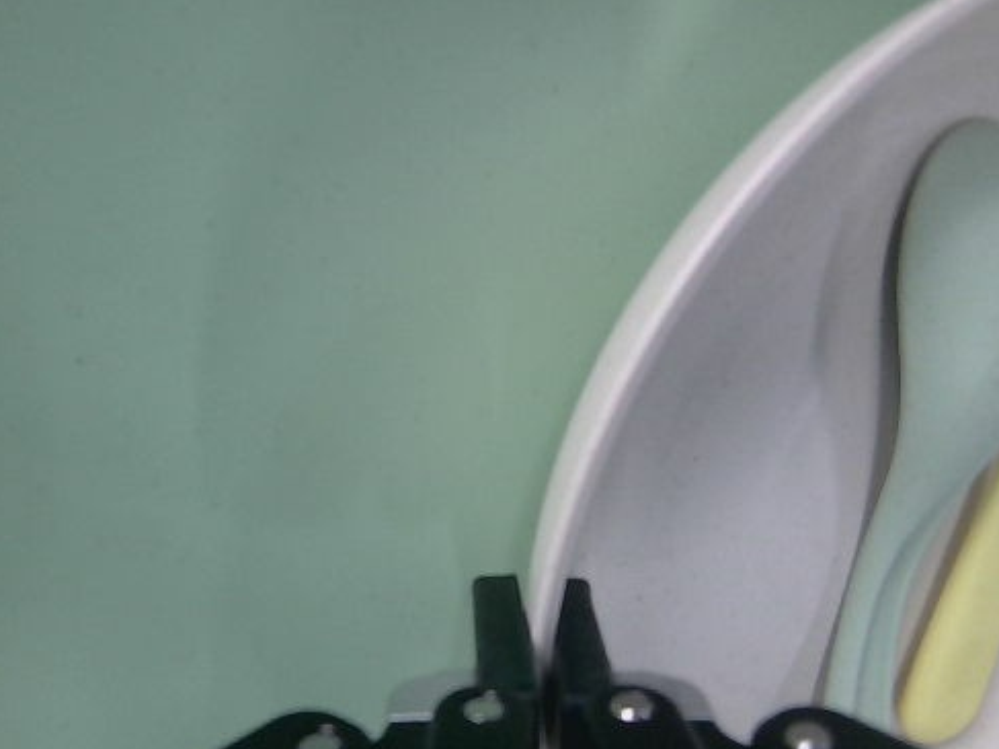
In the comparison of the plate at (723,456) and the spoon at (977,245), the gripper's nearest is the plate.
